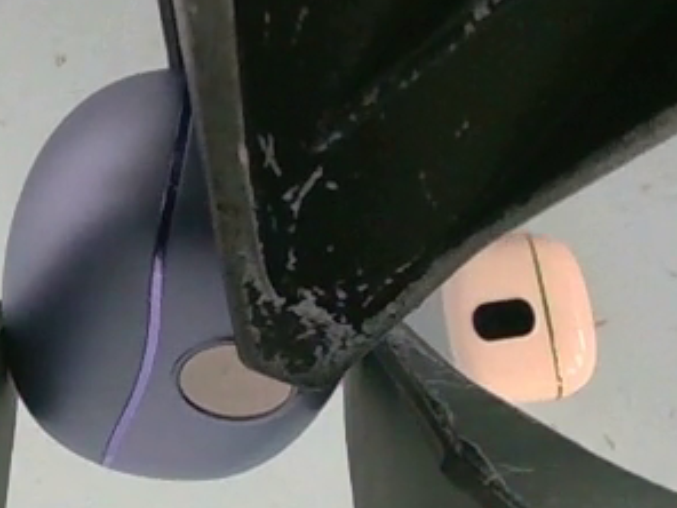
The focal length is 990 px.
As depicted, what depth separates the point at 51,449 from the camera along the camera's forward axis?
0.34 meters

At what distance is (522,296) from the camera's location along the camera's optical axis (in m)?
0.32

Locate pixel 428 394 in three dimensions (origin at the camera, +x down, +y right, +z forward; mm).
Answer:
(15, 9, 109)

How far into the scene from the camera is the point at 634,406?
341 millimetres

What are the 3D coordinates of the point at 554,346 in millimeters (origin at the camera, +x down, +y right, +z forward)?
(28, 65, 320)

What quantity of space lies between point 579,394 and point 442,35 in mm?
273

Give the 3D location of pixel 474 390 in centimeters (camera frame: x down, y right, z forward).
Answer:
(1.5, 1.4, 11.1)

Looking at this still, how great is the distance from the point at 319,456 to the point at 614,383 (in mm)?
100

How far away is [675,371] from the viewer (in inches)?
13.44

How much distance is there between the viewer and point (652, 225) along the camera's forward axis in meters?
0.35

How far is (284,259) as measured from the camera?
10.3cm

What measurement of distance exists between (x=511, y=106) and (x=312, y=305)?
3.1cm

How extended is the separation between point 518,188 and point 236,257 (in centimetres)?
2.9

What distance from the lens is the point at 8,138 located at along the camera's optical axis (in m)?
0.36

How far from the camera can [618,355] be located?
1.124 ft

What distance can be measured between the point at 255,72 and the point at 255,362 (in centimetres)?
4.0

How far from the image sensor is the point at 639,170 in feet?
1.14

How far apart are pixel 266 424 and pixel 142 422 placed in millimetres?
16
